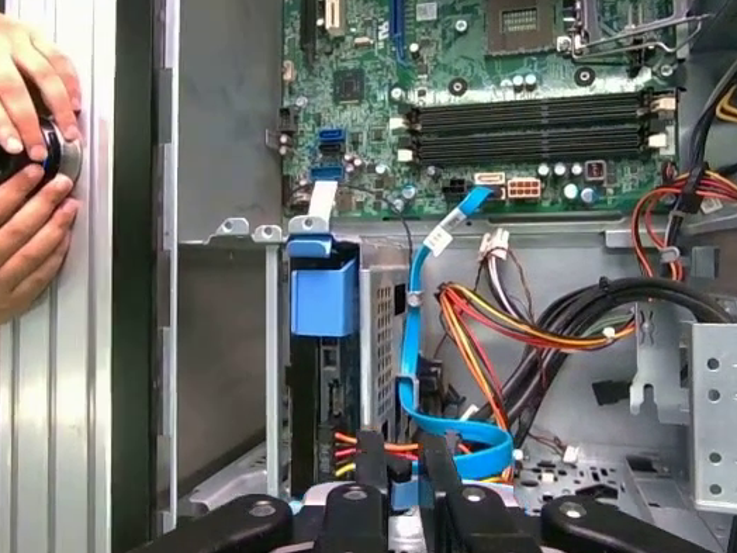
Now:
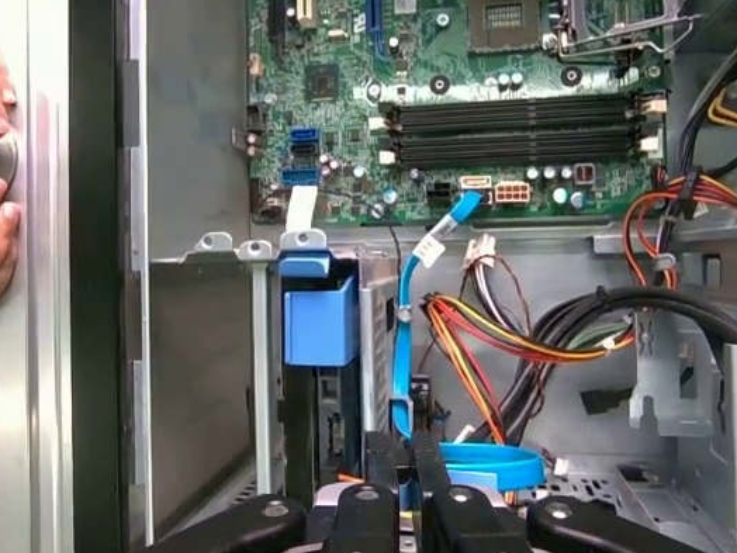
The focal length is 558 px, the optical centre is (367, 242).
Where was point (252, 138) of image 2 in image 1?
[284, 138]
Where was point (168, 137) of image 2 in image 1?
[203, 136]
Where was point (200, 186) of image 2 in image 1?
[233, 181]
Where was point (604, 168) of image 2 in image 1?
[615, 164]
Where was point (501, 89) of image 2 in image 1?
[516, 90]
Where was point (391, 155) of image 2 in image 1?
[409, 153]
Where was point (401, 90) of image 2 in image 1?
[421, 93]
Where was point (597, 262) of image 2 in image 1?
[609, 256]
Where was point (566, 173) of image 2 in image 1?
[576, 170]
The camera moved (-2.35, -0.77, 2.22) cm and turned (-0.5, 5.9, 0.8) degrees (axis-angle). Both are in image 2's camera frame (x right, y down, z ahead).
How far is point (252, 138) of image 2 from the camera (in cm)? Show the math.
Match in image 1: (284, 138)
Lens distortion: small
Corrected for the turn = (284, 138) rotated by (0.5, -5.9, -0.8) degrees = (222, 132)
Disparity in x = 222 - 252 = -30 px
Pixels from centre = 222 - 367 = -145 px
Depth = (focal length × move right - pixels from centre × move ahead) / disparity = (558 × (-2.35) - (-145) × 2.22) / (-30) = (-1311.3 - (-321.9)) / (-30) = -989.4 / (-30) = 33.0 cm
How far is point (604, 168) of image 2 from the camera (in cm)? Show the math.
Match in image 1: (615, 164)
Lens distortion: small
Corrected for the turn = (615, 164) rotated by (0.5, -5.9, -0.8) degrees = (548, 159)
Disparity in x = 548 - 604 = -56 px
Pixels from centre = 548 - 367 = 181 px
Depth = (focal length × move right - pixels from centre × move ahead) / disparity = (558 × (-2.35) - 181 × 2.22) / (-56) = (-1311.3 - 401.82) / (-56) = -1713.12 / (-56) = 30.6 cm
